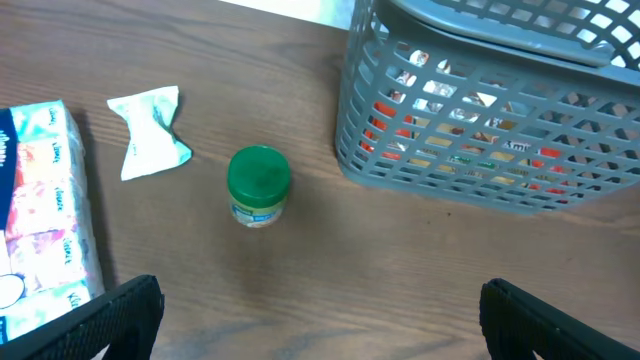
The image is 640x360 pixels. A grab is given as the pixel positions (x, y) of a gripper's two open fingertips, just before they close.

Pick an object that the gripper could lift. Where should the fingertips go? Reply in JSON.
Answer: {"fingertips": [[219, 182], [296, 189]]}

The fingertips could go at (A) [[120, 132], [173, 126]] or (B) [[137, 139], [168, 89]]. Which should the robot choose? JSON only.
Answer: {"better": "A", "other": "finger_hits_object"}

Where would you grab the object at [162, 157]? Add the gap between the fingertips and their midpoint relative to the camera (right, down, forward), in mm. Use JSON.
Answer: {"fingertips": [[121, 136], [176, 128]], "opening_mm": 64, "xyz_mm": [-218, -61, 408]}

